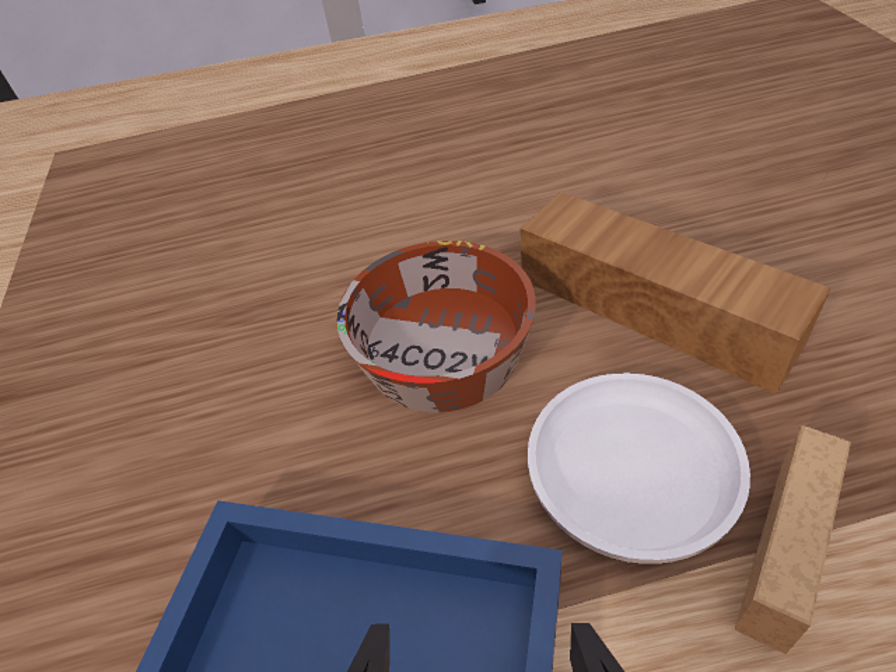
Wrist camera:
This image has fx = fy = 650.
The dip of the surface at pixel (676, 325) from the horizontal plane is 90°.
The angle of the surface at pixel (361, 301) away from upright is 13°.
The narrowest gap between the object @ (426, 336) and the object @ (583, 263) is 15 millimeters.
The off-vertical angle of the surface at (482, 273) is 14°.
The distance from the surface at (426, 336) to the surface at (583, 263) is 78 millimeters.
